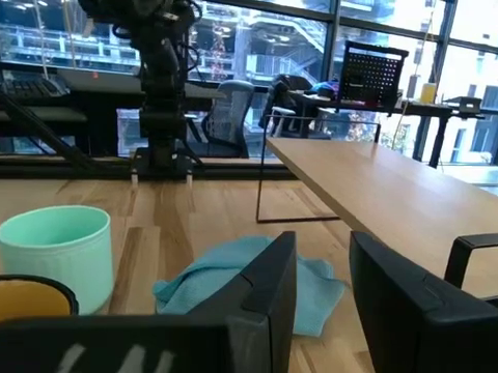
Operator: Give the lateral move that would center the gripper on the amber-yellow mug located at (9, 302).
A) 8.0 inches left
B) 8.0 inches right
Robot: A
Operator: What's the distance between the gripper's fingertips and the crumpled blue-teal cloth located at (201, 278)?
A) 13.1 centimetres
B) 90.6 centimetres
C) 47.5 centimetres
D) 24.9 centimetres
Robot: D
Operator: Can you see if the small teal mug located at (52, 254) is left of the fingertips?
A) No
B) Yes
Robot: B
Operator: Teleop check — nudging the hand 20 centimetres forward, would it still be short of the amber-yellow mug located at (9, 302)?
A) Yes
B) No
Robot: B
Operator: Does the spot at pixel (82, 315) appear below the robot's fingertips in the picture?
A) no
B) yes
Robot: B
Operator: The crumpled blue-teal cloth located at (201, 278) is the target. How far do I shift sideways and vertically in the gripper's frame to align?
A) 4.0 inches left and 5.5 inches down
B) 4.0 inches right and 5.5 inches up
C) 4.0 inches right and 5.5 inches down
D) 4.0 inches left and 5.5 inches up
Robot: A
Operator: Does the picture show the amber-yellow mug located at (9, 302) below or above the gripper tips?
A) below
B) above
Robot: A
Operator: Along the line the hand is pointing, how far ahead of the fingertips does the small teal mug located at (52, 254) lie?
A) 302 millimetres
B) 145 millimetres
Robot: B
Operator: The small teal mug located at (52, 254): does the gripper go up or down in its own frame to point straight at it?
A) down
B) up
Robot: A
